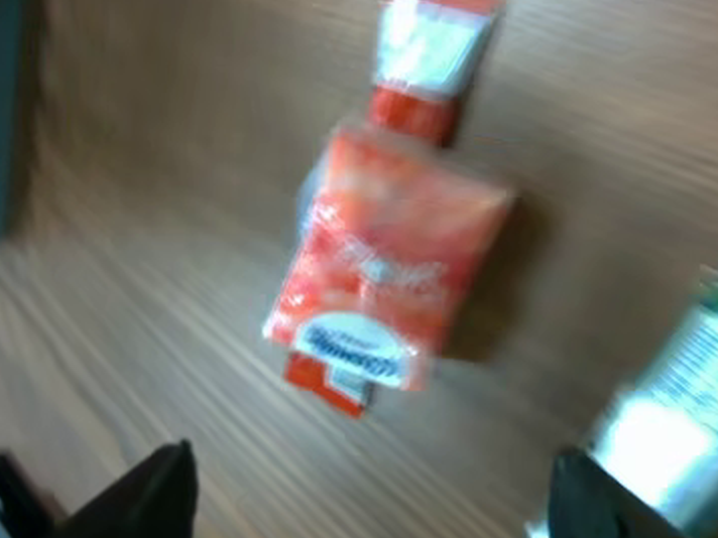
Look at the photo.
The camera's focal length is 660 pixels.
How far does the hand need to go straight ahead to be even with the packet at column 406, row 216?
9.8cm from the fingertips.
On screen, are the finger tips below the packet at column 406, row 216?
Yes.
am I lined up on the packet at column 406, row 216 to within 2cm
Yes
